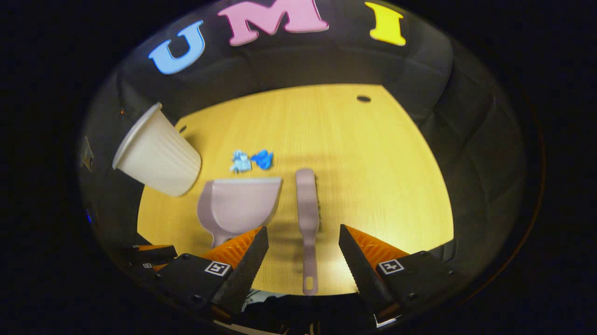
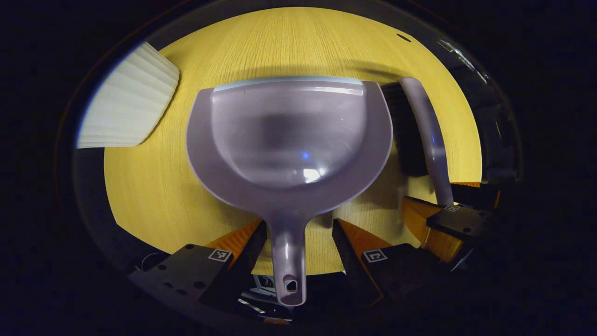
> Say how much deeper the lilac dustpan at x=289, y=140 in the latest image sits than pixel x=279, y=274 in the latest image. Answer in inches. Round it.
2
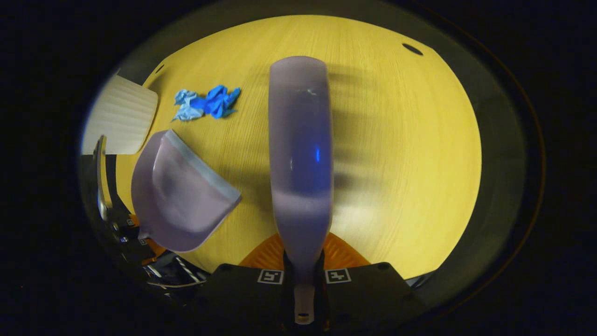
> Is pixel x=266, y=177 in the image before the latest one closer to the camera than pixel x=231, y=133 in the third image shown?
Yep.
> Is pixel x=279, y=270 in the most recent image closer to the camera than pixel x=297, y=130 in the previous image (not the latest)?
Yep.
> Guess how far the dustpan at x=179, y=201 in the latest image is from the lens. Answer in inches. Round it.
8
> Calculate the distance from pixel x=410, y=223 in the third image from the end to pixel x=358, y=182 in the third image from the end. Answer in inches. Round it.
6
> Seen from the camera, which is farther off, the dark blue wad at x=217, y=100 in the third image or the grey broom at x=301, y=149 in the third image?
dark blue wad
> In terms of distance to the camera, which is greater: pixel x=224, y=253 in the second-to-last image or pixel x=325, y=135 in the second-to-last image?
pixel x=325, y=135 in the second-to-last image
